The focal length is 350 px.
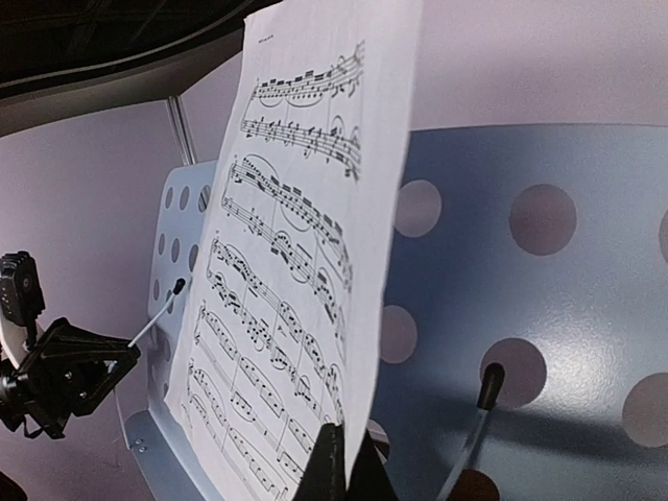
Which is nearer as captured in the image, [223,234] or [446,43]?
[223,234]

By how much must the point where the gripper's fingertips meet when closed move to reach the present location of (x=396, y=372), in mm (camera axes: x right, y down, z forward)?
(19, -9, 31)

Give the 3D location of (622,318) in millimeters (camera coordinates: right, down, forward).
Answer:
(83, 21, 79)

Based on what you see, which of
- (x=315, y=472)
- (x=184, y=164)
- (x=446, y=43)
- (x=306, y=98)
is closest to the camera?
(x=315, y=472)

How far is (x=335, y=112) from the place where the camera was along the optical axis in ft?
0.36

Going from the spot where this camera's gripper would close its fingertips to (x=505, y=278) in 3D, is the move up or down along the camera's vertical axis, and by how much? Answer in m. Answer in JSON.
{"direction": "up", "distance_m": 0.045}

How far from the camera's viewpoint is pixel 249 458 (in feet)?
0.53

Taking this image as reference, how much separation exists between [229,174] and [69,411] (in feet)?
0.78

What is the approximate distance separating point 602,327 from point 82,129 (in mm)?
884

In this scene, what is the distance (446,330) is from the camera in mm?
114

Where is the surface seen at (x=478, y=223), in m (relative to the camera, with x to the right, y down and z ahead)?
(0.046, -0.008, 0.112)

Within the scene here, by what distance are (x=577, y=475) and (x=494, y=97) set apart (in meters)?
0.38

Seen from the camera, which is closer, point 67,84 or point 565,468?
point 565,468

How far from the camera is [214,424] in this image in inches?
7.27

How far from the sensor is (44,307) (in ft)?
0.70

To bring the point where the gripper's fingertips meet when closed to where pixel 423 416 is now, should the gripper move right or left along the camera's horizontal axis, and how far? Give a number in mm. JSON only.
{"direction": "right", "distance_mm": 28}

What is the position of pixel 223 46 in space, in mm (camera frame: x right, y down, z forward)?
(-1089, -1900, 2846)

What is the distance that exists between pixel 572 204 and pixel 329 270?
0.08 m

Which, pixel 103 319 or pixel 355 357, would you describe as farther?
pixel 103 319

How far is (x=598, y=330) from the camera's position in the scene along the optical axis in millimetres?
84

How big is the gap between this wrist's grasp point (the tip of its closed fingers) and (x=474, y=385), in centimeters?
4.6

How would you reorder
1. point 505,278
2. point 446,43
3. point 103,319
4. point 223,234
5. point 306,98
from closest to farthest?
point 505,278
point 306,98
point 223,234
point 446,43
point 103,319

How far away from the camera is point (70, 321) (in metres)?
0.59

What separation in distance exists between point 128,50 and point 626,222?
3.28 meters

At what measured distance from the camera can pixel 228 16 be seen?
7.893ft

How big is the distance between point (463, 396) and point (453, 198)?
6.8cm

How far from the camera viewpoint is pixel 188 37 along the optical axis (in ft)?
7.97
